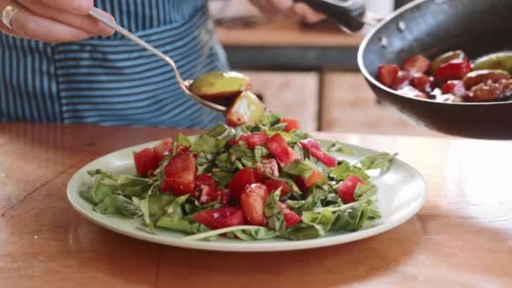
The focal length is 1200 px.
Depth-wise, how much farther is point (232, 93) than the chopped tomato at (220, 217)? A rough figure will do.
159 millimetres
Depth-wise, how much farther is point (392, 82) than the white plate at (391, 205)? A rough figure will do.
152 millimetres
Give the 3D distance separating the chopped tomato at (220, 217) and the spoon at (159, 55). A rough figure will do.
205 millimetres
